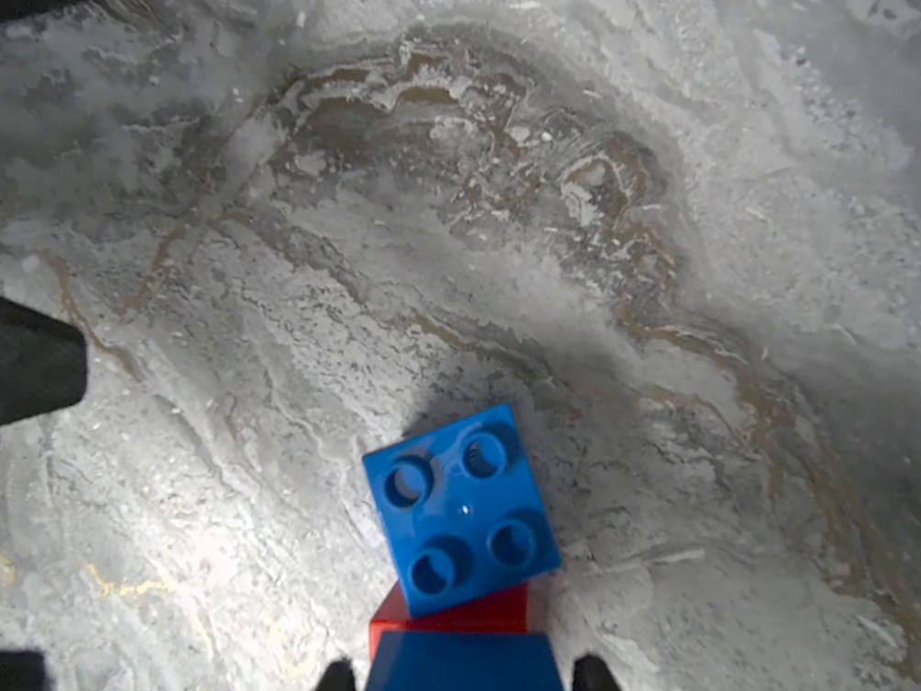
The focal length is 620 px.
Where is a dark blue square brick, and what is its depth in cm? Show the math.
Location: (452, 485)
Endpoints: (387, 536), (535, 485)
Apparent size = √((535 − 387)² + (536 − 485)²) = 157 px
True size ≈ 3.0 cm
Distance from the camera = focal length × true size / apparent size = 620 × 3.0 / 157 = 11.8 cm
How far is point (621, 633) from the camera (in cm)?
15.4
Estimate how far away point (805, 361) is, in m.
0.152
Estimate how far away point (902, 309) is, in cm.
15.0
